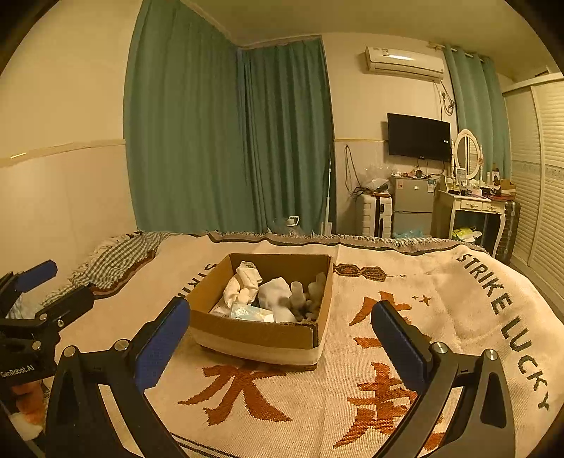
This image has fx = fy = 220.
1. Next: the point at (407,142) or the point at (182,87), which is closer to the camera?
point at (182,87)
2. Hey, which is nearer the camera, the point at (362,255) or the point at (303,162)?
point at (362,255)
3. depth of the point at (441,92)
Use m. A rough figure will do.
1.4
4. Taking 0.9 m as the threshold, is the point at (431,169) beyond it from the camera? Reply YES or NO.
YES.
5. How far apart, point to point, are the point at (431,169) and the point at (303,162) in m? A rough figure will do.
1.4
